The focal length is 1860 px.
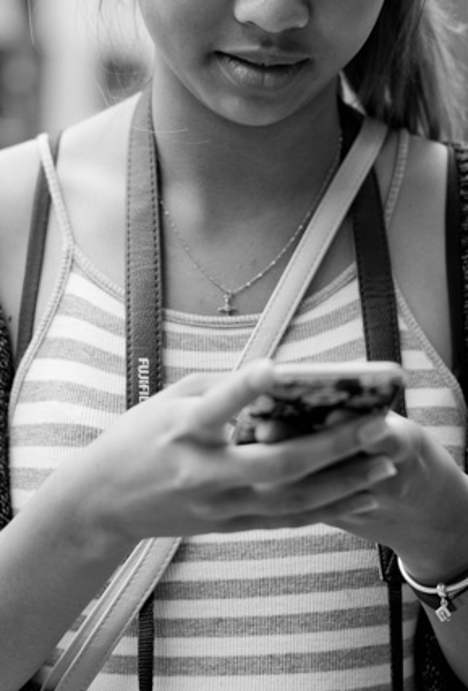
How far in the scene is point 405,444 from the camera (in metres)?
1.29

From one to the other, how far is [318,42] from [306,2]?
4 cm

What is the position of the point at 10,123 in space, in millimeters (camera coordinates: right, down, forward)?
(-1985, -1971, 16516)

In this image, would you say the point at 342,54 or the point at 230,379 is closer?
the point at 230,379

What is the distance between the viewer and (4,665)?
4.89 ft

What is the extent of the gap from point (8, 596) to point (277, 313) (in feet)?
1.14

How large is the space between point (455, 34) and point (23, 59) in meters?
11.1

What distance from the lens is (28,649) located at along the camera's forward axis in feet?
4.84

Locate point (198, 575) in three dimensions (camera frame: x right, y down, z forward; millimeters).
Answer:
(-30, 191, 1542)

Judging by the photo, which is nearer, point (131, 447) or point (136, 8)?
point (131, 447)

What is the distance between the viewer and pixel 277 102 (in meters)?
1.59

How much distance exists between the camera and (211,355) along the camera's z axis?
1612 millimetres

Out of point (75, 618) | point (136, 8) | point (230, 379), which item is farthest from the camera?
point (136, 8)

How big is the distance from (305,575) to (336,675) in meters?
0.09

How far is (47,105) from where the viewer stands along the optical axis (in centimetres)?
2740

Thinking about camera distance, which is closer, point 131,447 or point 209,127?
point 131,447

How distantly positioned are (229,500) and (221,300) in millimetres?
417

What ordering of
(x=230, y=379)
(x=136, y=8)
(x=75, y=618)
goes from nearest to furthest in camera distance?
(x=230, y=379) → (x=75, y=618) → (x=136, y=8)

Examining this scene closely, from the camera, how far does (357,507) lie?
4.30ft

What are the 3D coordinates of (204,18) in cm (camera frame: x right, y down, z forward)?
(-2, -27, 155)

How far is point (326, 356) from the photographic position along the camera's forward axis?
161cm

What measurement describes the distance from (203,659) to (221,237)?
387 millimetres

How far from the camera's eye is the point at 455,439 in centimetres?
161
